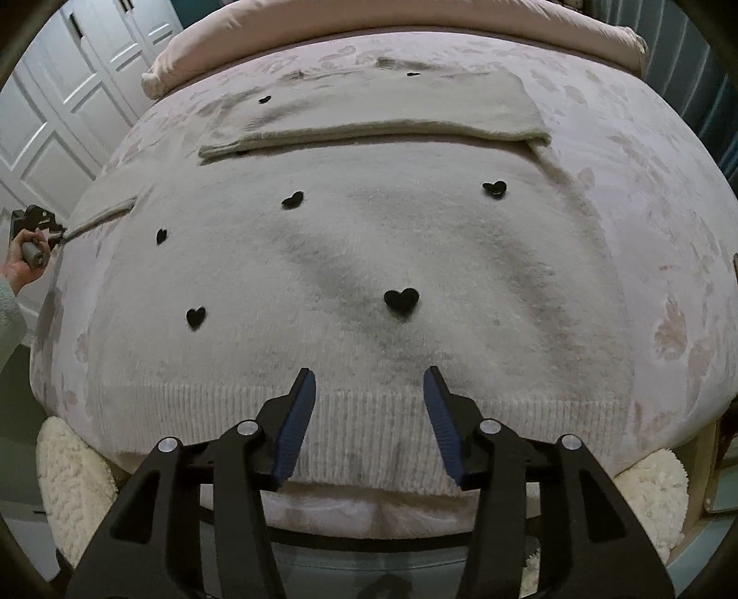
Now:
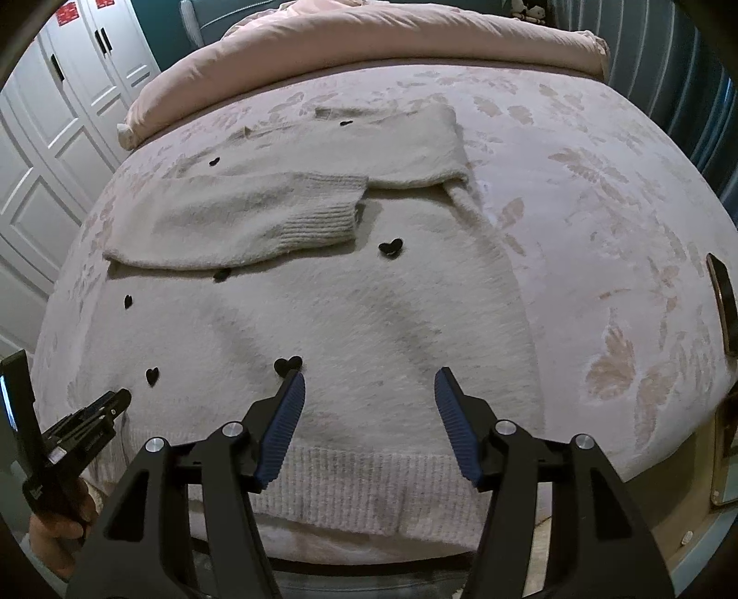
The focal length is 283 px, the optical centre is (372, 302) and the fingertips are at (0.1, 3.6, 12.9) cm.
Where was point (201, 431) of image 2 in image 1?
[271, 382]
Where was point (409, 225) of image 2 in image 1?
[503, 172]
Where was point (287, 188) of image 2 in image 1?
[365, 124]
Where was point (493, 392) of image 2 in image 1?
[598, 337]
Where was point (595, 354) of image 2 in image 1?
[659, 317]
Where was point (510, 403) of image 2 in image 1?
[612, 348]
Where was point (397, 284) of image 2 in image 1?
[506, 223]
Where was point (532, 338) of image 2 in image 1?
[622, 291]
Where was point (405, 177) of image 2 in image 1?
[492, 128]
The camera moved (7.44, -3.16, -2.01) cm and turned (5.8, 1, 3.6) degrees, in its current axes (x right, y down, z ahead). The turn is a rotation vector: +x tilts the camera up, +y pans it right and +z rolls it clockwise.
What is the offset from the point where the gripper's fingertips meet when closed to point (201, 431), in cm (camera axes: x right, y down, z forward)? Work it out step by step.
Same point in image 1: (271, 382)
Lens distortion: too large to triangulate
Depth by eye ~ 18.5 cm
Right of the camera ~ -14.1 cm
Down from the camera ~ 10.6 cm
Offset = (right, down, depth) - fingertips = (-14.1, 10.6, 18.5) - (0.1, 3.6, 12.9) = (-14.2, 7.0, 5.6) cm
Would closing now pinch that exact spot? no
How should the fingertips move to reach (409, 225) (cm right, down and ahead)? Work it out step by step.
Same point in image 1: (503, 172)
Lens distortion: too large to triangulate
Depth by eye ~ 24.5 cm
Right of the camera ~ 3.3 cm
Down from the camera ~ -6.9 cm
Offset = (right, down, depth) - fingertips = (3.3, -6.9, 24.5) - (0.1, 3.6, 12.9) = (3.2, -10.5, 11.6) cm
Would closing now pinch that exact spot? no
